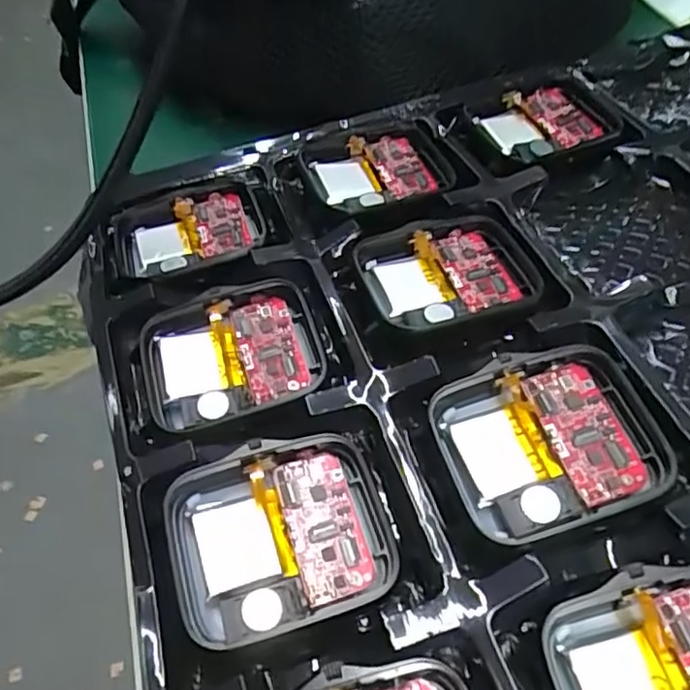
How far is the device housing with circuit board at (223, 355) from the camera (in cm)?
15.7
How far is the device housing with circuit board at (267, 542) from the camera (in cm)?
12.9
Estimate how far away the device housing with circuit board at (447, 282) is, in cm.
16.4
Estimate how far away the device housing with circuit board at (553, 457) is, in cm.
13.2
